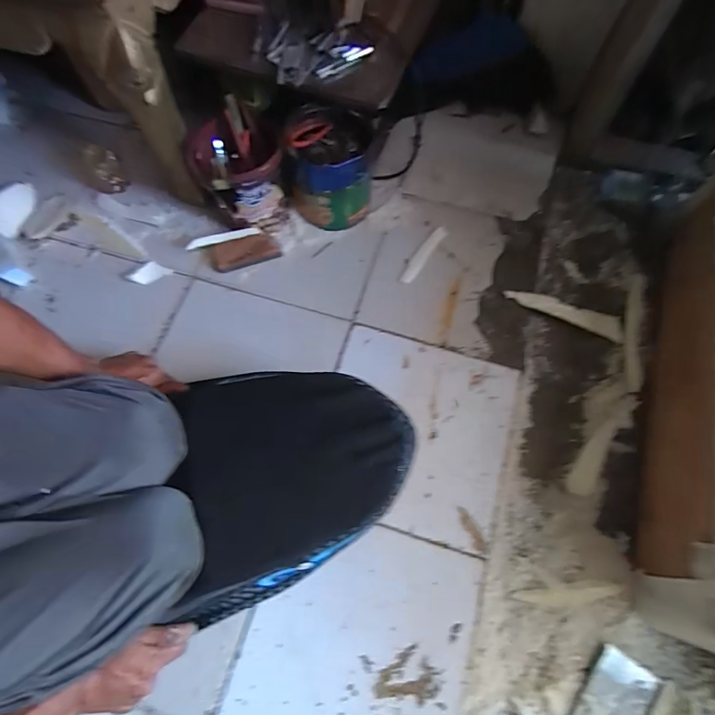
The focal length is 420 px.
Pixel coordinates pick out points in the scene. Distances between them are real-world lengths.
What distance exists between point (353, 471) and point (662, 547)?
0.41m

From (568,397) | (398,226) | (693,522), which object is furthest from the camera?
(398,226)

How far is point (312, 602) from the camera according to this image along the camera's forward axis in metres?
0.56

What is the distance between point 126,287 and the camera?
0.74m

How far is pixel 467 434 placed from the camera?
650 mm

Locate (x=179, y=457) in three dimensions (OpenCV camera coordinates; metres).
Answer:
(-0.210, 0.118, 0.496)

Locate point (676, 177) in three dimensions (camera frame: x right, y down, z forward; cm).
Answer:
(60.9, -34.3, 80.2)

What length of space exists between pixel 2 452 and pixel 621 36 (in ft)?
3.45

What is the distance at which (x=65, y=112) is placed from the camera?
87.4 centimetres

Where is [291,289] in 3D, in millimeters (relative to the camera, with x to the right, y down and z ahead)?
(-116, -120, 740)

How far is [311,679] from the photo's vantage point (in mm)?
537

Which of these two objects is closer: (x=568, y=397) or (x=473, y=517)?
(x=473, y=517)

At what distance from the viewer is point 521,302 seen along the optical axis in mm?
732

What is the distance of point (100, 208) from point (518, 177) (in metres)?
0.80

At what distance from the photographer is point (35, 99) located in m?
0.88

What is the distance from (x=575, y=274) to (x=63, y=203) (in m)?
0.96

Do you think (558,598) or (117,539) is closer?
(117,539)

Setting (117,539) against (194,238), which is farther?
(194,238)

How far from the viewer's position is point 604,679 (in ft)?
1.75

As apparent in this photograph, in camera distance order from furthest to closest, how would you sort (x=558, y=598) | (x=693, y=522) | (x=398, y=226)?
(x=398, y=226) > (x=558, y=598) > (x=693, y=522)

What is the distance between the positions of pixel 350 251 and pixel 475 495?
1.515 feet

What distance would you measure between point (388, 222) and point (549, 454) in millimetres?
485

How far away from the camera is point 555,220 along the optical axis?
0.81 m
